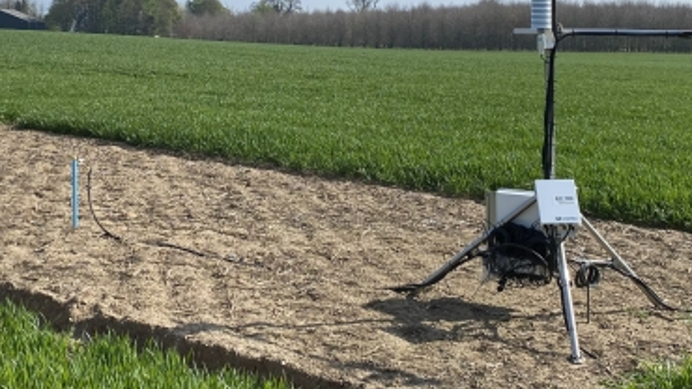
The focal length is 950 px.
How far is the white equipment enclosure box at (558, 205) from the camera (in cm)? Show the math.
Endpoints: (557, 178), (557, 225)
Actual size: about 28.4 cm
Apparent size = 225 - 178 = 47 px
Depth = focal length * actual size / apparent size = 950 * 28.4 / 47 = 574.0 cm
